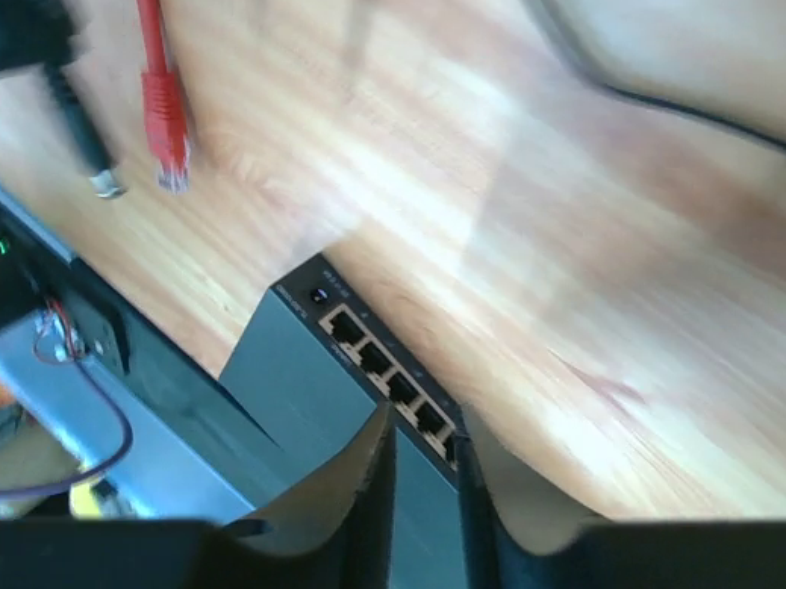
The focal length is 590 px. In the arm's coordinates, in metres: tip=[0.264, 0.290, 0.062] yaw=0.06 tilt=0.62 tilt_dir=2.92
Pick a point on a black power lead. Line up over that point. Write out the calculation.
Black power lead: pixel (547, 11)
Going straight down, the gripper lands at: (514, 321)
Error right in the picture ≈ 0.002 m
Error up in the picture ≈ 0.085 m
Picture right, in the arm's axes = (cos(yaw), sin(yaw)) = (cos(0.06), sin(0.06)) = (0.998, 0.060)
Picture up, in the arm's axes = (-sin(yaw), cos(yaw)) = (-0.060, 0.998)
Move = error right × picture right + error up × picture up = 0.002 × (0.998, 0.060) + 0.085 × (-0.060, 0.998) = (-0.003, 0.085) m
Target = tip + move = (0.264, 0.290) + (-0.003, 0.085) = (0.261, 0.375) m
Distance to move = √((-0.003)² + 0.085²) = 0.085 m
Lined up already (within 0.02 m)? 0.085 ≥ 0.02, so no
